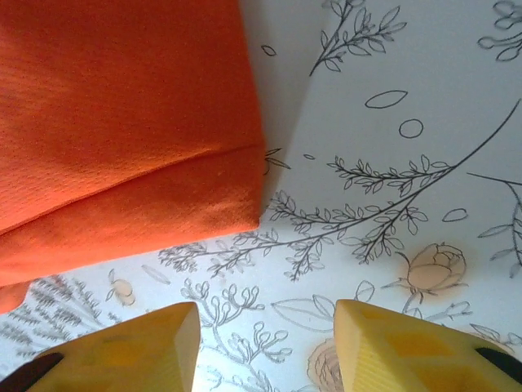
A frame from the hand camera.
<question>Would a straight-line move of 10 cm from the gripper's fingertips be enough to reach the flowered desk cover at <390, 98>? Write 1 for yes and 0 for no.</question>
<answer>1</answer>
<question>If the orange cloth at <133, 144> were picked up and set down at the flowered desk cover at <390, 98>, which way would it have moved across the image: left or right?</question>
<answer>right</answer>
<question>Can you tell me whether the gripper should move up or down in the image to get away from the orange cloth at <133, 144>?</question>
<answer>down</answer>
